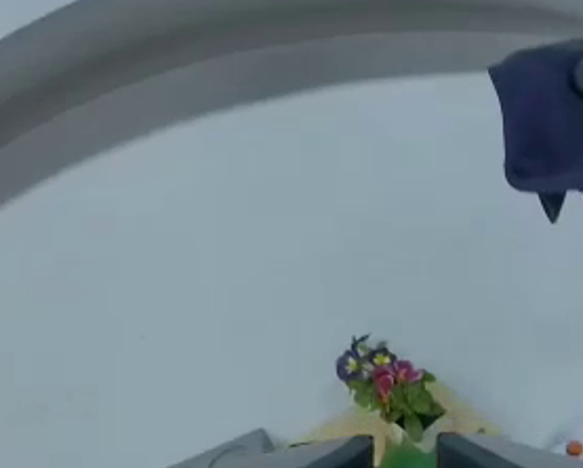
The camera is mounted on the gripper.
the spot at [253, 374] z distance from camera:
54.8 cm
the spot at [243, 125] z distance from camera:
53.6 cm
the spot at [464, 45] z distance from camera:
55.2 cm
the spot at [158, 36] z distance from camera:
51.3 cm
